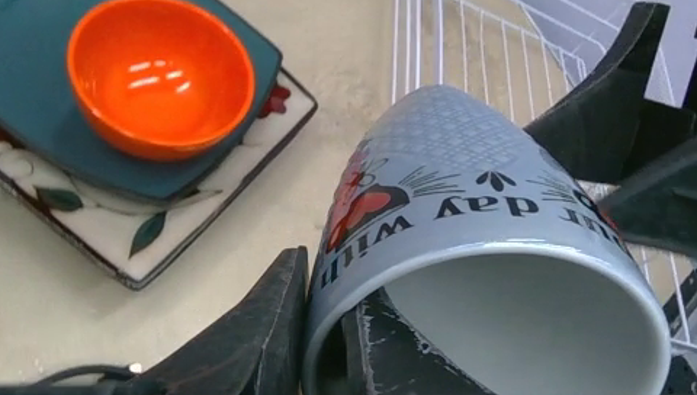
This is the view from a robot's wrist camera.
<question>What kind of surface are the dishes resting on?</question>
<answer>They are on a plain beige surface like a tabletop or counter.</answer>
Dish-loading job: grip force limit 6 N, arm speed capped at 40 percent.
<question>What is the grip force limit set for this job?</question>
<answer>6 N</answer>
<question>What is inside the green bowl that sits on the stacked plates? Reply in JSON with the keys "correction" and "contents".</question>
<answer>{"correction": "the bowl is orange, not green", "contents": "nothing, it is empty"}</answer>
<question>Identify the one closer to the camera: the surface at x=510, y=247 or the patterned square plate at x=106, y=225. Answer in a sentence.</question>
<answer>Of the surface at x=510, y=247 and the patterned square plate at x=106, y=225, the one in front from the camera's view is the surface at x=510, y=247.</answer>
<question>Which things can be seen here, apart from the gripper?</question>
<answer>There is a mug with writing on it, a small bowl, two stacked square plates and a white wire rack.</answer>
